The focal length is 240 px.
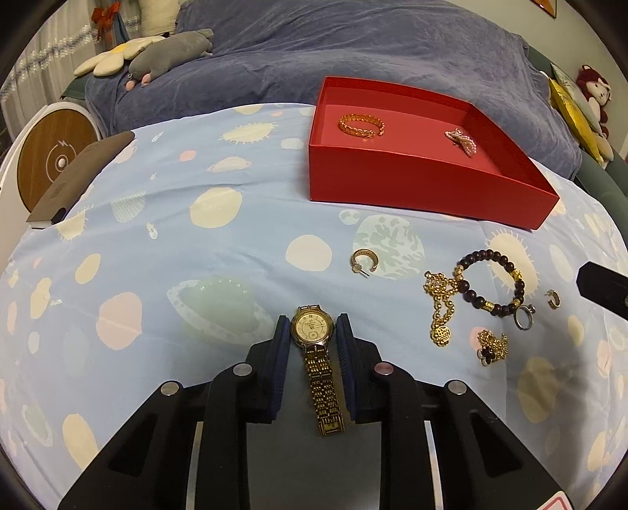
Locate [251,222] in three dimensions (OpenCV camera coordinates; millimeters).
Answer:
(-47, -30, 170)

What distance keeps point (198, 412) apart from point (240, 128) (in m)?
0.297

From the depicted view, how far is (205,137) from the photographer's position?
0.816 ft

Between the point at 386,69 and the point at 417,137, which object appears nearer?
the point at 417,137

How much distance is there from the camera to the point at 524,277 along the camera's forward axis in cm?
14.8

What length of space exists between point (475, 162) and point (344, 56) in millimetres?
692

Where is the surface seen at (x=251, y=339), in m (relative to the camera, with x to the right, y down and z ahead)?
(-0.035, 0.041, 0.124)

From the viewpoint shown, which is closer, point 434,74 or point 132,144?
point 132,144

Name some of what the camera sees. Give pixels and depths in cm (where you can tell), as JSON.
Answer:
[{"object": "gold bangle", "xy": [361, 124]}, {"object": "dark flat case", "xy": [79, 176]}, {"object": "gold watch", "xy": [313, 328], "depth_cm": 12.0}, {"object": "red box", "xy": [412, 188], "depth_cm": 16.3}, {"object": "round wooden disc", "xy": [54, 161]}, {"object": "hoop earring", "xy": [364, 260]}]

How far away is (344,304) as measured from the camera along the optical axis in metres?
0.137

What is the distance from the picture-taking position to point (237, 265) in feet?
0.491

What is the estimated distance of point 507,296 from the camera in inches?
5.49

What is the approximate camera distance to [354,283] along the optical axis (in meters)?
0.146

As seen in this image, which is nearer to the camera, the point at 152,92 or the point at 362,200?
the point at 362,200

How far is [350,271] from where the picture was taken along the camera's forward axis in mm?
150

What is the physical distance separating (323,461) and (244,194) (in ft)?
0.627

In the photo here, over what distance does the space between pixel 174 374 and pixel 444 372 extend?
0.151 m

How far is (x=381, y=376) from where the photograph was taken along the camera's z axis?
2.86 inches
